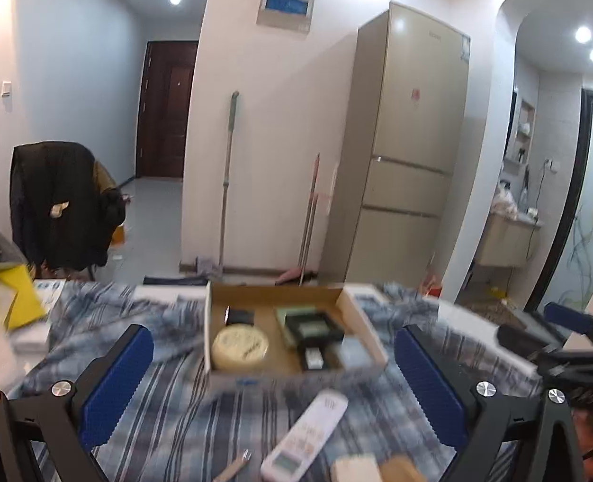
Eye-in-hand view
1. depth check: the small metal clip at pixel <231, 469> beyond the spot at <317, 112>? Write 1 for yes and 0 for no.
0
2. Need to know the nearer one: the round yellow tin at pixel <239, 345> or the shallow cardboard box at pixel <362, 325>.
round yellow tin
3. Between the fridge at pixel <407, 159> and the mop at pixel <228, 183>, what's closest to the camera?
fridge
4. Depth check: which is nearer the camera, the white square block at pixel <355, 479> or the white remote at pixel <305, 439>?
white square block
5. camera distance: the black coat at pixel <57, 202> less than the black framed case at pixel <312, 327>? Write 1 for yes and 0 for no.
0
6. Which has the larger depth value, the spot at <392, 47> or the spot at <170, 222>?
spot at <170, 222>
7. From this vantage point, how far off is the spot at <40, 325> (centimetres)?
28.2
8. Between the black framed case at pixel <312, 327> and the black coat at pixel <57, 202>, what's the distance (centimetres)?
134.6
